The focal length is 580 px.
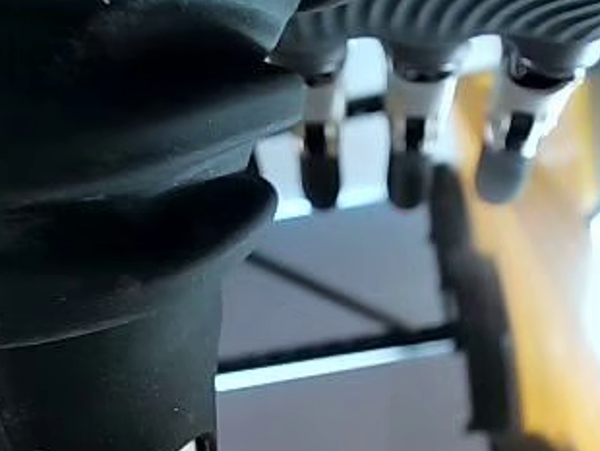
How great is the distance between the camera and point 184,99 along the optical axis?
0.054m

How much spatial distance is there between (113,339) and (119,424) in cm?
1.0

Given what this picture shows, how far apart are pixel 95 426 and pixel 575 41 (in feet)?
0.371

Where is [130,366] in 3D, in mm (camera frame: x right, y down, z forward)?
(-17, 15, 60)

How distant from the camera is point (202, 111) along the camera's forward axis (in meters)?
0.055

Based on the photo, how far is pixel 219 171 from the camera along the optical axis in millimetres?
65

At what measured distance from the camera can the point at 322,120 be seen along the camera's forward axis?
0.145 m

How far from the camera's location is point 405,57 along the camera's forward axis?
0.142 m

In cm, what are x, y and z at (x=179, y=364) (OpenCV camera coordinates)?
(-1.3, 1.6, 6.4)

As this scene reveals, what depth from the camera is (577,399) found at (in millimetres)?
310

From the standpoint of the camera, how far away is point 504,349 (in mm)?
537

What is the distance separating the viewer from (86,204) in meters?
0.054

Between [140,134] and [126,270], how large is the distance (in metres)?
0.013

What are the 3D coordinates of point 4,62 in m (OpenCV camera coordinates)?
(-0.023, -0.012, 0.048)

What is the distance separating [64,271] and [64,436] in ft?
0.064

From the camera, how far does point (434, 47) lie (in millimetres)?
131

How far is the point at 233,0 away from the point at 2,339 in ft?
0.123

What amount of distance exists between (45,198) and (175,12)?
0.020m
